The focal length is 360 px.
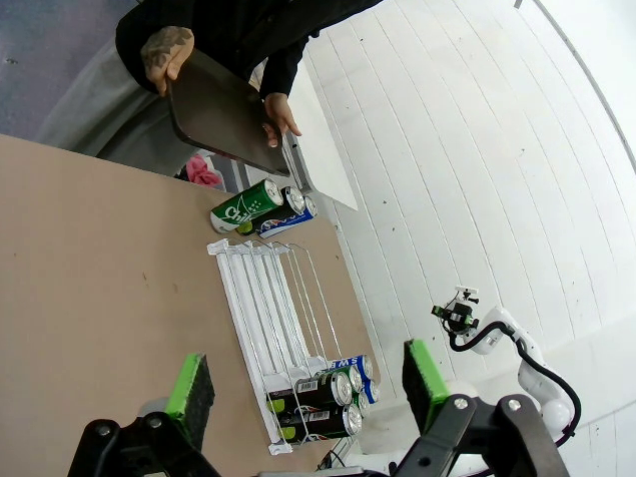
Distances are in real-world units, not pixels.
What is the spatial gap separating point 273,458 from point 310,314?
0.37 m

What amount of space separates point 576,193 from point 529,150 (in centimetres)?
38.5

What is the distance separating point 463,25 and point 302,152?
174.0 centimetres

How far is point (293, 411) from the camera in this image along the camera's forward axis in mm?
546

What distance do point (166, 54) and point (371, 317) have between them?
1.87 m

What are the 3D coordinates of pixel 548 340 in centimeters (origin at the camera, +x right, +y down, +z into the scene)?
(131.3, 57.6, 172.8)

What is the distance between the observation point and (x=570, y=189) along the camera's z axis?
5.752 feet

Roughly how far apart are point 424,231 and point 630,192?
137.6 centimetres

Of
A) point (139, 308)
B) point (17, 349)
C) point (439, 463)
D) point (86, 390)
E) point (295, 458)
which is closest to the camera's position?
point (439, 463)

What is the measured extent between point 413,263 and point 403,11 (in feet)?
5.87

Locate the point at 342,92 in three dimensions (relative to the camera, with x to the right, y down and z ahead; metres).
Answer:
(0.162, -0.985, 2.326)

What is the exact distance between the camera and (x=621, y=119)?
1641 millimetres

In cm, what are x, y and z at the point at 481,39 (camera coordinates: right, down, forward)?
(109.1, -133.2, 201.1)

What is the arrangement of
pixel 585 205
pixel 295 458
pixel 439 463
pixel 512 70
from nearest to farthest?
1. pixel 439 463
2. pixel 295 458
3. pixel 585 205
4. pixel 512 70

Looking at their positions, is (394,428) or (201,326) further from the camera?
(394,428)

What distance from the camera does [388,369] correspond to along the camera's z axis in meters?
2.07

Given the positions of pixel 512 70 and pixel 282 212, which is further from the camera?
pixel 512 70

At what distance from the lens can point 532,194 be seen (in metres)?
1.84

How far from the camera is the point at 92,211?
39.7cm

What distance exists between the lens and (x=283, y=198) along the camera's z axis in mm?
632

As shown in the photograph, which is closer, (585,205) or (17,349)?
(17,349)

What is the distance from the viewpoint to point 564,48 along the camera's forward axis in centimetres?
179.6

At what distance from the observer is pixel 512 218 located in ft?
6.16
